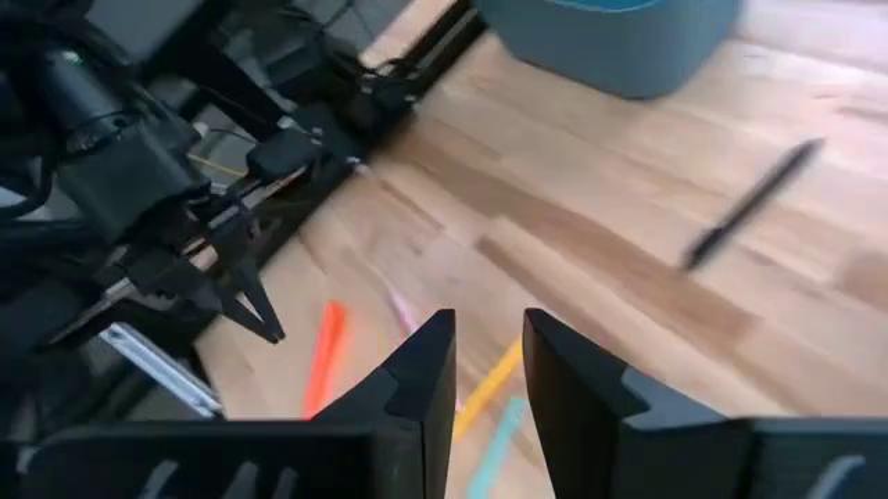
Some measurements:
1. Counting sideways only, which of the orange pencil near <335, 311> or the dark pencil near <799, 157> sits farther from the left side of the frame?
the dark pencil
2. If the photo were rotated a quarter turn counterclockwise, would the dark pencil near <799, 157> end up nearer the bottom or top?
top
